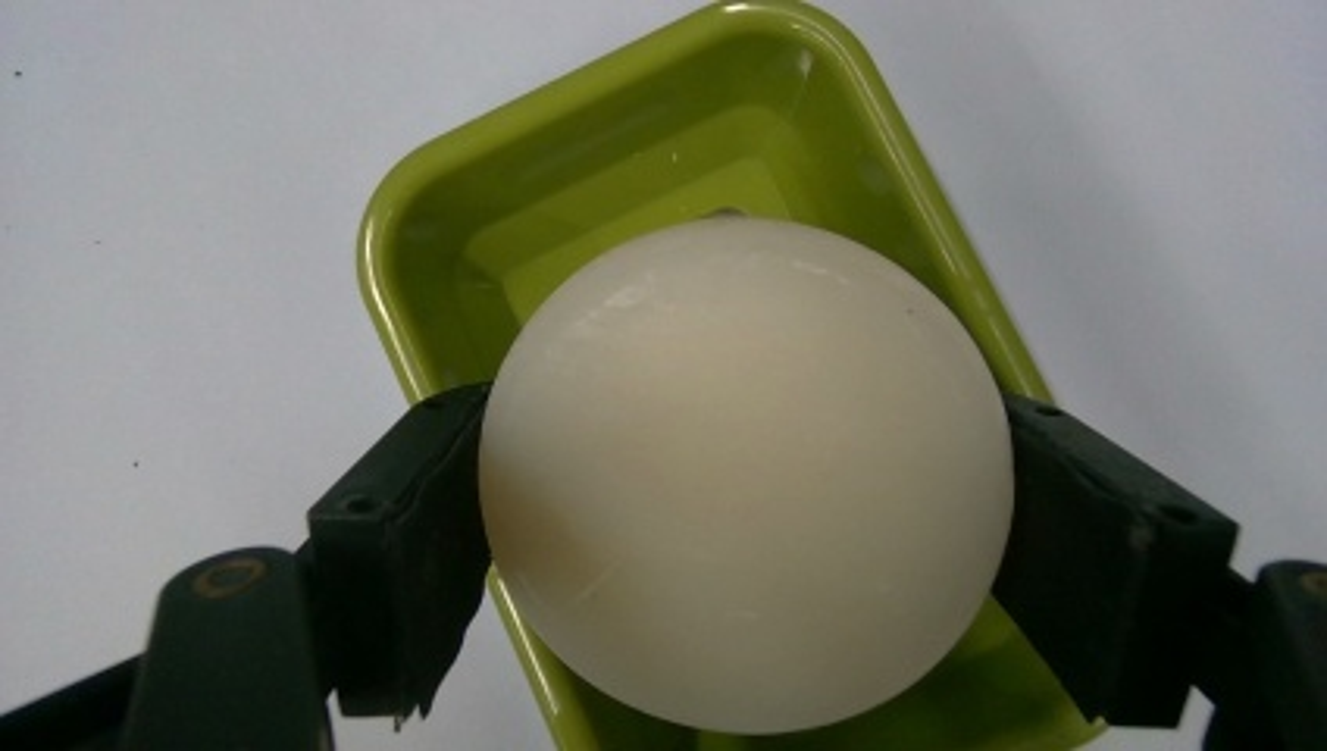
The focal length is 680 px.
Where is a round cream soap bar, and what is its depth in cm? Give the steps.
Pixel: (749, 464)
Endpoints: (480, 475), (1009, 475)
Size in pixels = 1009 - 480 = 529 px
Physical size ≈ 6.0 cm
Distance from the camera = focal length × physical size / size in pixels = 680 × 6.0 / 529 = 7.7 cm
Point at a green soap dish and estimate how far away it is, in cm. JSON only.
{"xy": [733, 117], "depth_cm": 12.7}
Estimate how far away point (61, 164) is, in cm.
15.7
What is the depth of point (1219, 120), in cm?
13.7
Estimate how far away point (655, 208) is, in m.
0.138
